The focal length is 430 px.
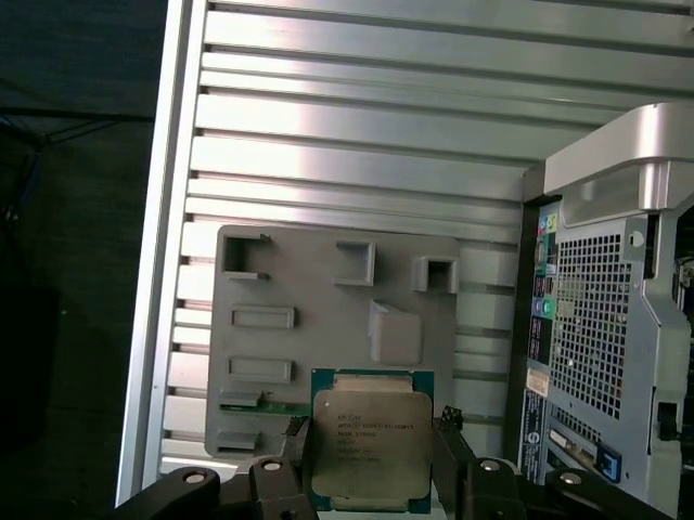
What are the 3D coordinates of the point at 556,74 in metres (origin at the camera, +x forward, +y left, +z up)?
(0.397, -0.197, 0.179)

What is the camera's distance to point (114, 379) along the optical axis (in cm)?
121.2

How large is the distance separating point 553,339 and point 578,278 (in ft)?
0.18

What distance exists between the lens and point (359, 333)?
0.38 metres

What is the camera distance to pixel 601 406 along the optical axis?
0.26 metres

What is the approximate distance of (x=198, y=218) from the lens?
1.305 ft

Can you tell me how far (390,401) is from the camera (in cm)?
15.3

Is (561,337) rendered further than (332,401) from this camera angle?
Yes

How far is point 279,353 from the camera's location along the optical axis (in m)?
0.38

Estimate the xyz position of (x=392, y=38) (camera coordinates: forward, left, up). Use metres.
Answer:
(0.398, -0.043, 0.212)

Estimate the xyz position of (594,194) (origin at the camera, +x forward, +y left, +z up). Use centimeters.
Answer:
(29.9, -17.5, 5.0)

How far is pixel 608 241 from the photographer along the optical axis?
27.3 centimetres

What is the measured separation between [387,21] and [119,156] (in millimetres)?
1088

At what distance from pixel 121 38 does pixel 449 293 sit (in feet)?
4.40

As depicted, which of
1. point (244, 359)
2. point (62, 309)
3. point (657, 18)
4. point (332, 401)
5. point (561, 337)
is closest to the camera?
point (332, 401)

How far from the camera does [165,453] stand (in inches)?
15.28

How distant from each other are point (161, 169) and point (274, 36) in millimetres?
163

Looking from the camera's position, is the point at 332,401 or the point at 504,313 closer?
the point at 332,401

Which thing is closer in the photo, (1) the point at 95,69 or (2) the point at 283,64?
(2) the point at 283,64

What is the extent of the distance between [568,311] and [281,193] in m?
0.26

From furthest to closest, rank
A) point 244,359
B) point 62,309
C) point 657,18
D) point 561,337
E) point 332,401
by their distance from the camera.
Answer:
point 62,309, point 657,18, point 244,359, point 561,337, point 332,401

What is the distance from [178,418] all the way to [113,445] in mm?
1034

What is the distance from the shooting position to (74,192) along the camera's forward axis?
1.23m
